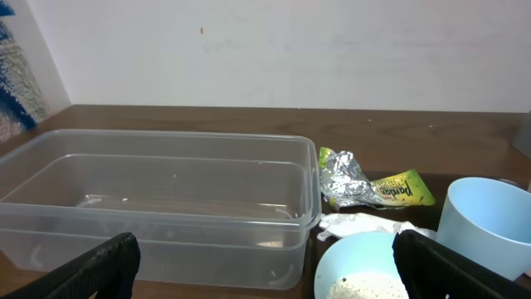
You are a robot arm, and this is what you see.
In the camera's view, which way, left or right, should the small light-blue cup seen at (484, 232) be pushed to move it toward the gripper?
left

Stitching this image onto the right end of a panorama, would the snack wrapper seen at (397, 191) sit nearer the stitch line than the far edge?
no

